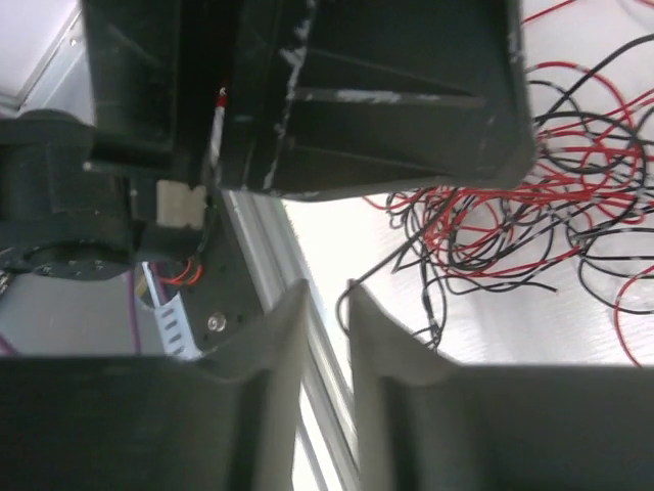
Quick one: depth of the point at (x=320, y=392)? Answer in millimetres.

The depth is 266 millimetres.

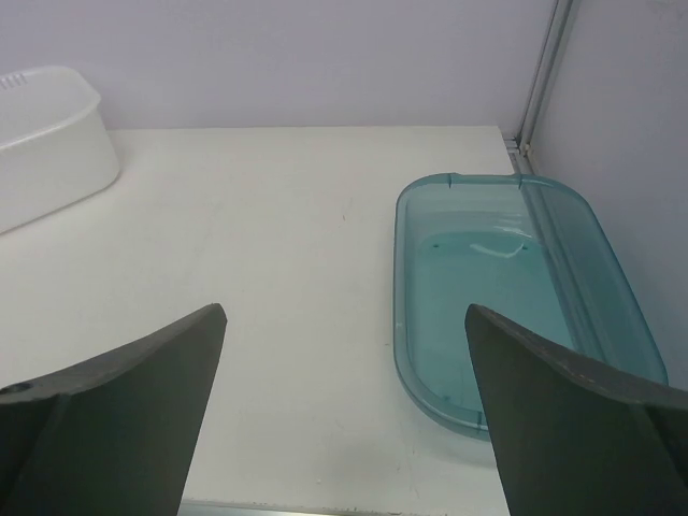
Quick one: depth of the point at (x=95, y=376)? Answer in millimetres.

The depth is 78 millimetres.

